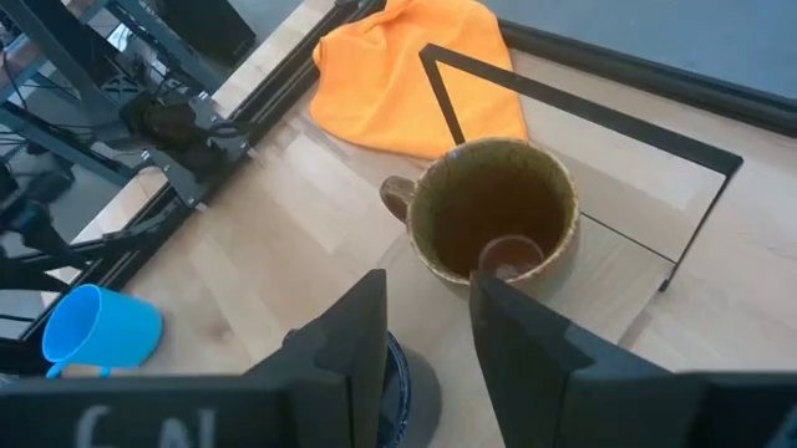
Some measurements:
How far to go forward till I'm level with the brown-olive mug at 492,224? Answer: Approx. 8.1 in
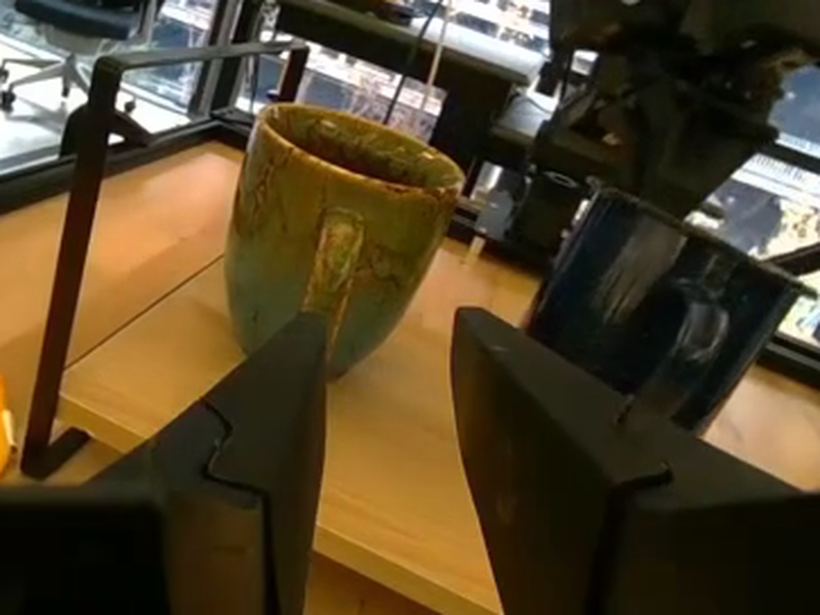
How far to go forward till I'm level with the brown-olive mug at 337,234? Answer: Approx. 6.9 in
